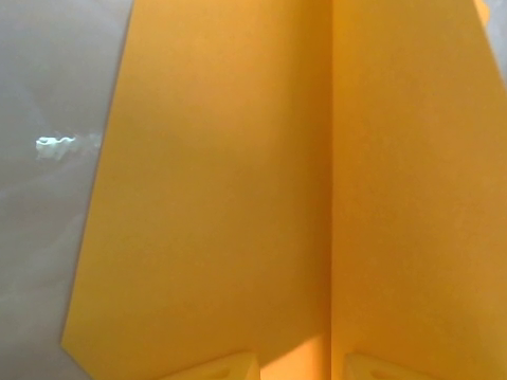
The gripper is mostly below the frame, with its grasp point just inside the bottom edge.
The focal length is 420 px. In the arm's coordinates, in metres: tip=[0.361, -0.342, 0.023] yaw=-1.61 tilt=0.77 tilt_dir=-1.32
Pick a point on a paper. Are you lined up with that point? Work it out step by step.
Paper: pixel (209, 263)
Where the gripper would land, going straight down: (285, 361)
Error right in the image ≈ -0.017 m
Error up in the image ≈ 0.028 m
Image right, in the arm's axes = (cos(yaw), sin(yaw)) = (cos(-1.61), sin(-1.61)) = (-0.039, -0.999)
Image up, in the arm's axes = (-sin(yaw), cos(yaw)) = (0.999, -0.039)
Move = error right * image right + error up * image up = -0.017 * (-0.039, -0.999) + 0.028 * (0.999, -0.039) = (0.029, 0.016) m
Goal = tip + move = (0.361, -0.342) + (0.029, 0.016) = (0.390, -0.326) m
Length of the move = sqrt(0.029^2 + 0.016^2) = 0.033 m
Lined up (within 0.02 m)? 0.033 >= 0.02, so no
